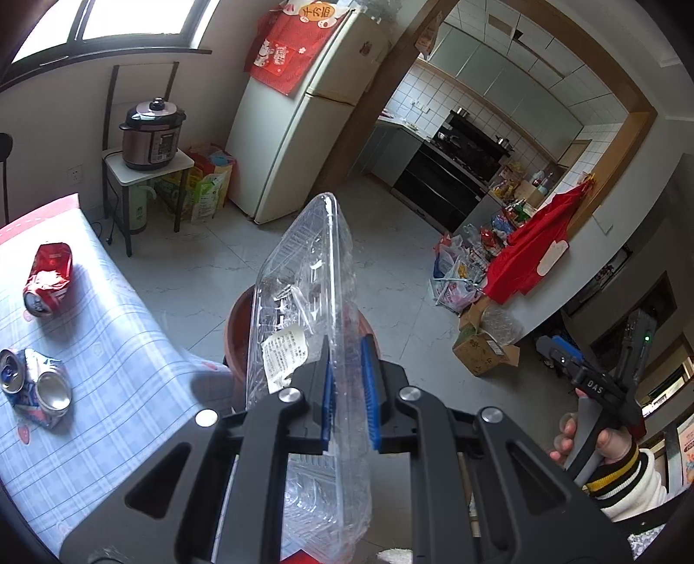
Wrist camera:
point-to-point distance the brown bucket near (237, 334)–the point at (347, 207): 2.063 m.
